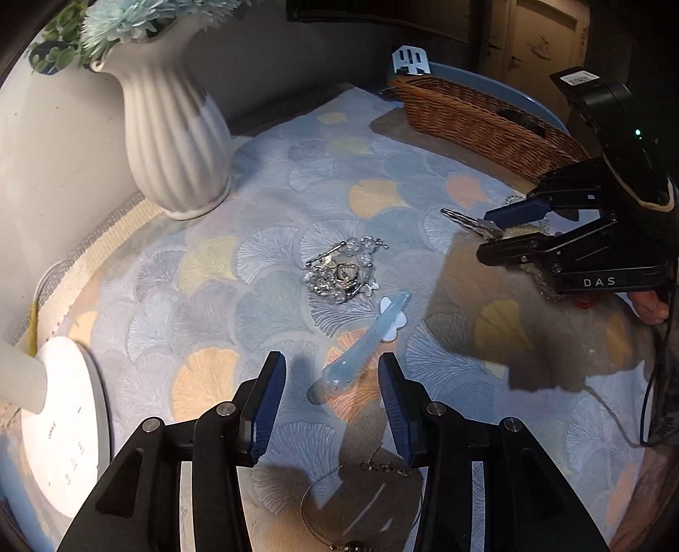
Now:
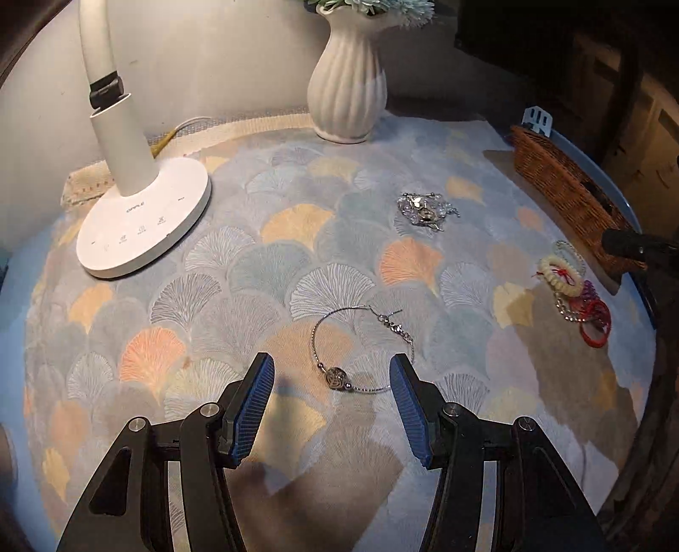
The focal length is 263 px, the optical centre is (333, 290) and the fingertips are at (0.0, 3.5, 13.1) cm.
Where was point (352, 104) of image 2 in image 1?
[186, 163]
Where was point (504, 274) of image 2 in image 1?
[477, 298]
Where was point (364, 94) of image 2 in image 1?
[195, 142]
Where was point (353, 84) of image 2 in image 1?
[174, 137]
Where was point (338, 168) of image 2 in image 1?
[211, 262]
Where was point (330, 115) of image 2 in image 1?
[168, 190]
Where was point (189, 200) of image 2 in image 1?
[87, 409]
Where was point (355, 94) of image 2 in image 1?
[183, 147]
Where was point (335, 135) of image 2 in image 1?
[189, 209]
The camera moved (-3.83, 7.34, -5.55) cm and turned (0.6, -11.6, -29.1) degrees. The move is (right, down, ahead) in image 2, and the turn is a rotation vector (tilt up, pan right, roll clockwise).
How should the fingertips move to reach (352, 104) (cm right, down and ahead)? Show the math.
Match in image 1: (186, 163)
Lens distortion: too large to triangulate
Depth ≈ 22.8 cm
Right of the camera ≈ 1.9 cm
Down from the camera ≈ -19.7 cm
Offset = (right, down, depth) - fingertips = (1.9, -19.7, 22.8) - (0.0, 3.5, 13.1) = (1.9, -23.2, 9.7) cm
Between the fingers? no
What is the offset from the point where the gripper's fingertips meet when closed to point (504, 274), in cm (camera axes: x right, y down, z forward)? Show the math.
Match in image 1: (477, 298)
Lens distortion: too large to triangulate
Depth ≈ 19.0 cm
Right of the camera ≈ 14.6 cm
Down from the camera ≈ -1.3 cm
Offset = (right, down, depth) - fingertips = (14.6, -1.3, 19.0) - (0.0, 3.5, 13.1) = (14.6, -4.8, 5.9) cm
Between the fingers? no
